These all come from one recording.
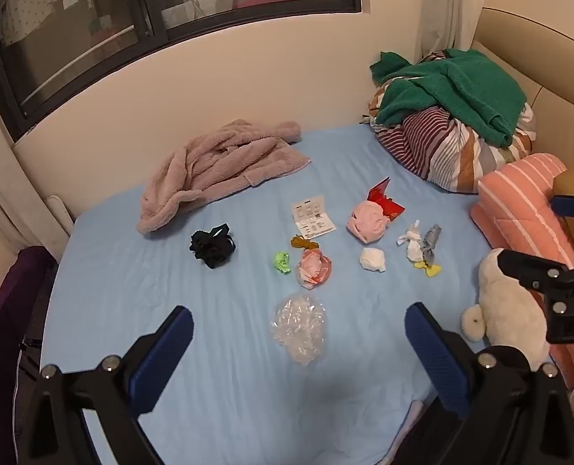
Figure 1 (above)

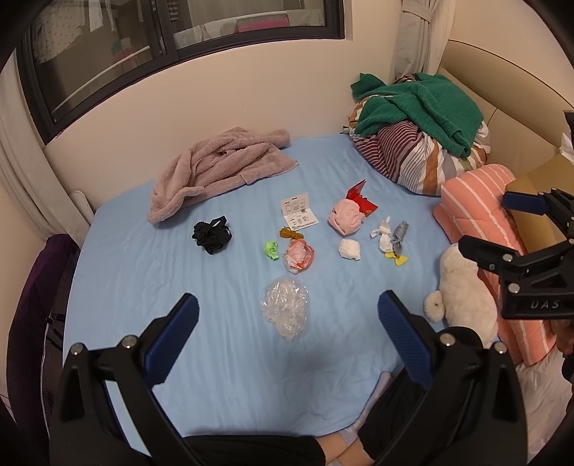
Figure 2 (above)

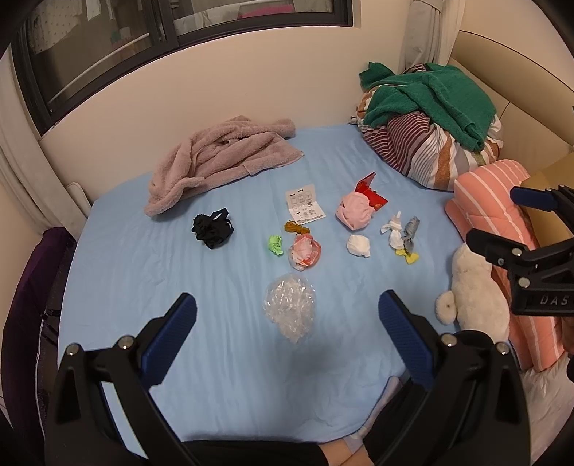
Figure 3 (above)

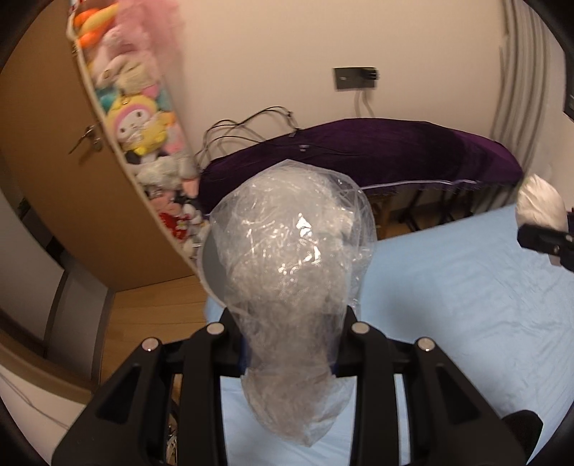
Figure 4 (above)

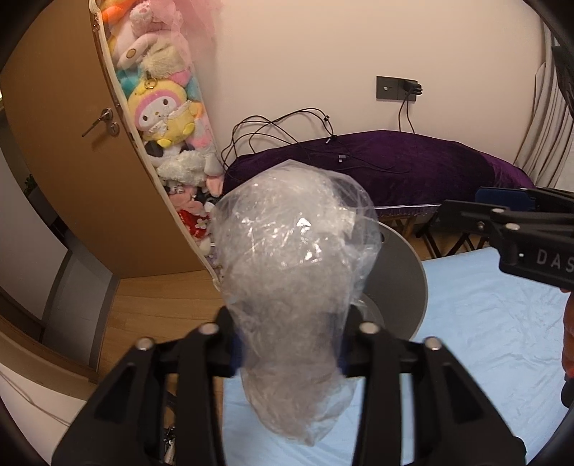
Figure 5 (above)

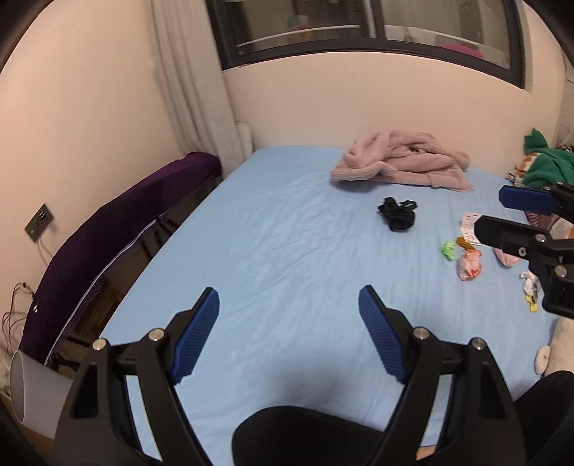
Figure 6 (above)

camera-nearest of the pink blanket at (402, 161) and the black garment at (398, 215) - the black garment
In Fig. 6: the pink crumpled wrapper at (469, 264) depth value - 15.9 inches
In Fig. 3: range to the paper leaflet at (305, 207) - 25.6 inches
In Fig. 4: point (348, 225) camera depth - 3.9 inches
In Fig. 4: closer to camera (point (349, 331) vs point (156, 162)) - point (349, 331)
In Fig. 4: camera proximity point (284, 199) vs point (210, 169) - point (284, 199)
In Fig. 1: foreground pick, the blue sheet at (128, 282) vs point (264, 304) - point (264, 304)
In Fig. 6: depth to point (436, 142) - 28.6 inches
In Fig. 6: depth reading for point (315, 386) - 13.8 inches
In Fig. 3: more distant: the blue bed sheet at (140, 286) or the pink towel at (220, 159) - the pink towel
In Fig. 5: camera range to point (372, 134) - 28.0 inches
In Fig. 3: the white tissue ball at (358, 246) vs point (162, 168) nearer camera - the white tissue ball at (358, 246)
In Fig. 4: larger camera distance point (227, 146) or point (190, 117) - point (227, 146)
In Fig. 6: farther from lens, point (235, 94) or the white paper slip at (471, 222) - point (235, 94)
